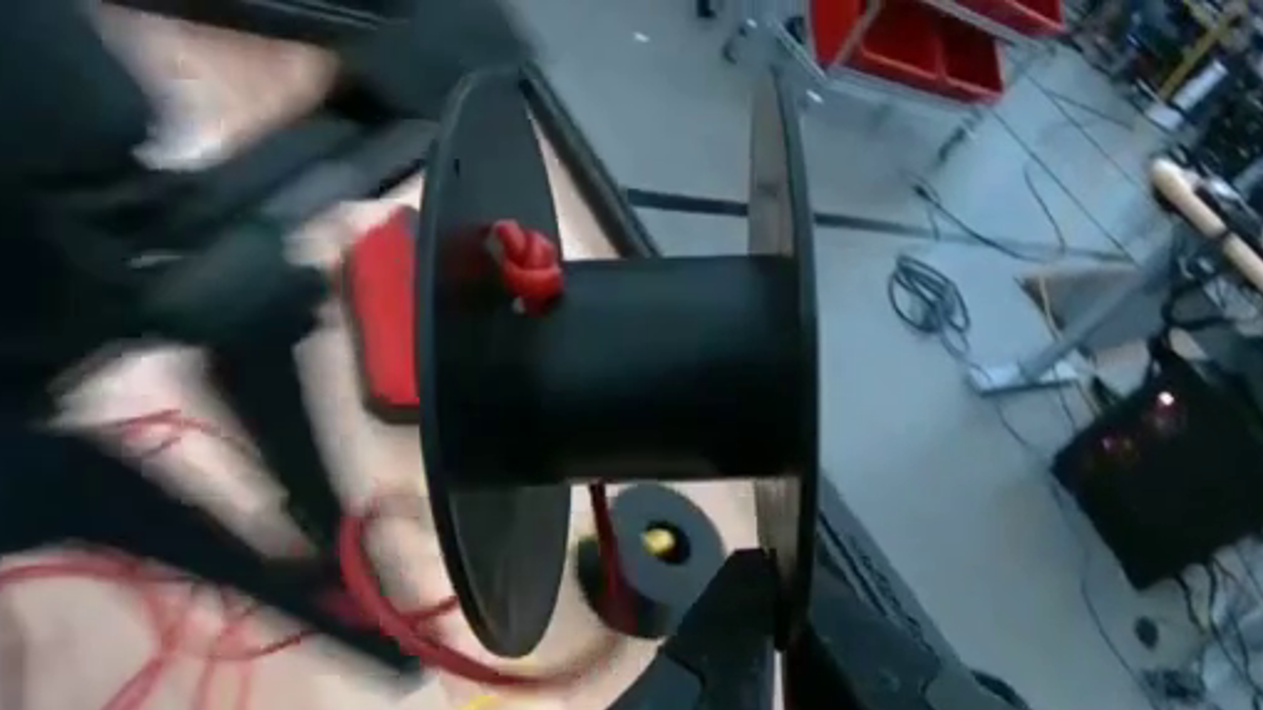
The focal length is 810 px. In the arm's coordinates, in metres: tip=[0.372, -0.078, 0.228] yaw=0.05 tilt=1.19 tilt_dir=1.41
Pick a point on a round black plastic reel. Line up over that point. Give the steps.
Round black plastic reel: pixel (624, 373)
Going straight down, the gripper lands: below the image
Gap right in the image ≈ -0.030 m
Gap up in the image ≈ 0.012 m
Image right, in the arm's axes = (cos(yaw), sin(yaw)) = (cos(0.05), sin(0.05)) = (0.999, 0.050)
Image up, in the arm's axes = (-sin(yaw), cos(yaw)) = (-0.050, 0.999)
Move = gap right × image right + gap up × image up = -0.030 × (0.999, 0.050) + 0.012 × (-0.050, 0.999) = (-0.031, 0.010) m
Goal = tip + move = (0.372, -0.078) + (-0.031, 0.010) = (0.341, -0.068) m
Distance to move = √((-0.031)² + 0.010²) = 0.033 m
Lined up before moving (within 0.02 m)? 0.033 ≥ 0.02, so no
